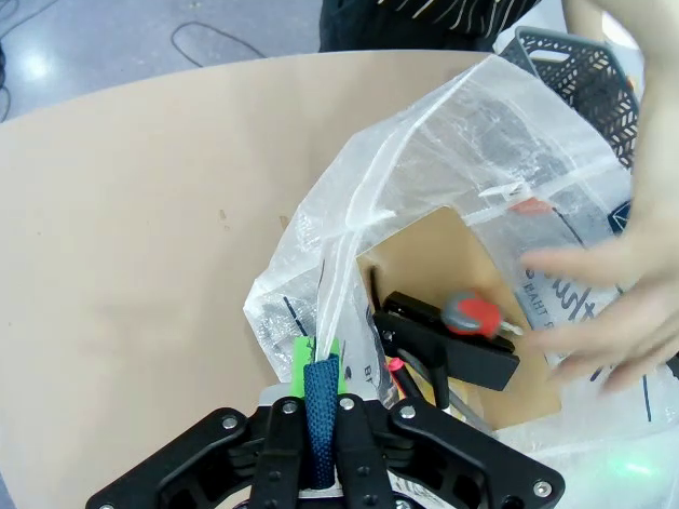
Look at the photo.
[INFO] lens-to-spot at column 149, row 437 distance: 30cm.
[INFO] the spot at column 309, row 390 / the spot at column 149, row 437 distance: 28cm.
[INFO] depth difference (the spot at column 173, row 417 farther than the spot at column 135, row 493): 24cm.
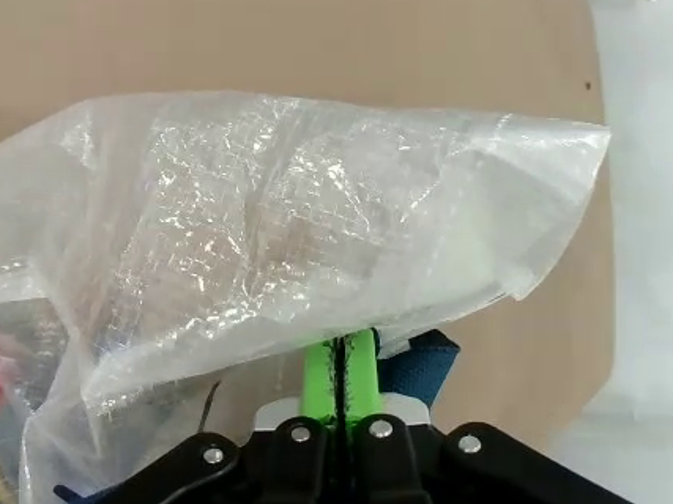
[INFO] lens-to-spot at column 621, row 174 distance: 132cm.
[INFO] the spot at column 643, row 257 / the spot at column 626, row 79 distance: 46cm.
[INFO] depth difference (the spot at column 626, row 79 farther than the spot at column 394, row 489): 117cm.
